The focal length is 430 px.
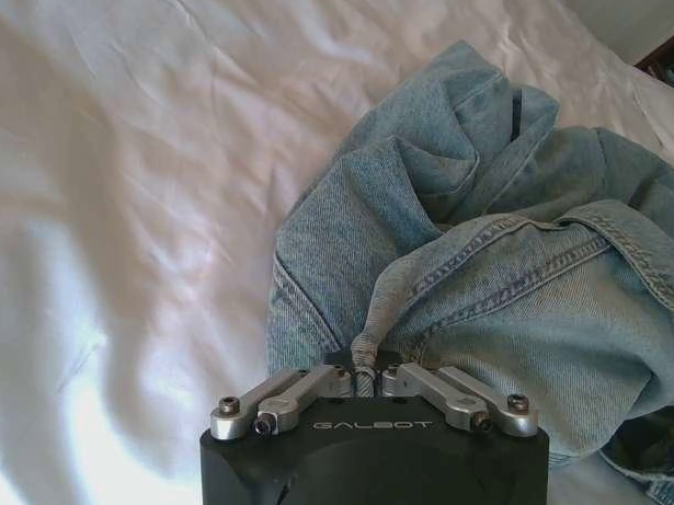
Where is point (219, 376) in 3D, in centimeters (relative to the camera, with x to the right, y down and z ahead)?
(-6.1, 6.4, 22.2)

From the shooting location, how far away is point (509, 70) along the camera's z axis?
2.102ft

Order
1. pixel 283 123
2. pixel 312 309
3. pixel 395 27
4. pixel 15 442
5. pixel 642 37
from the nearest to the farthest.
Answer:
pixel 15 442
pixel 312 309
pixel 283 123
pixel 395 27
pixel 642 37

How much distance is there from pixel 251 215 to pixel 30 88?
13.2 centimetres

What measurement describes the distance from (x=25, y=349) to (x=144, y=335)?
1.88 inches

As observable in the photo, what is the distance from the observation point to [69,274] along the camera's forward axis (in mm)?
200

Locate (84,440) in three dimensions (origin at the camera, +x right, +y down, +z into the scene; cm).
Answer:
(-10.8, 8.1, 18.2)

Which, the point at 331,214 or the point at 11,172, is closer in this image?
the point at 11,172

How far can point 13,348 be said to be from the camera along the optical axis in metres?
0.177

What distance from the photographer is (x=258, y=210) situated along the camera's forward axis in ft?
0.913

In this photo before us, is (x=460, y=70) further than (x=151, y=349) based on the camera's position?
Yes

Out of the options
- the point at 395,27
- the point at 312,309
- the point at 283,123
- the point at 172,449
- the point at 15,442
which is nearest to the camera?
the point at 15,442

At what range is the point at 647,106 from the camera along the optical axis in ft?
4.087

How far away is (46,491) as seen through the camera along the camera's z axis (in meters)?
0.171

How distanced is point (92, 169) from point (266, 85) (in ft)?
0.513

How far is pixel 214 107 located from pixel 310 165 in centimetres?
7.8

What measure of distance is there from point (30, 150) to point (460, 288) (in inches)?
9.09

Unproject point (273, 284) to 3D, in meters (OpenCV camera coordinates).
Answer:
(-0.038, 0.019, 0.259)

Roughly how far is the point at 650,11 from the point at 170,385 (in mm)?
3896

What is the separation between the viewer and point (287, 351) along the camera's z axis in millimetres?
241

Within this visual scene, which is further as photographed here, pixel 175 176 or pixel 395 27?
pixel 395 27

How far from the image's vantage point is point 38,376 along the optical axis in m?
0.179

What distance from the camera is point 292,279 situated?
253 millimetres
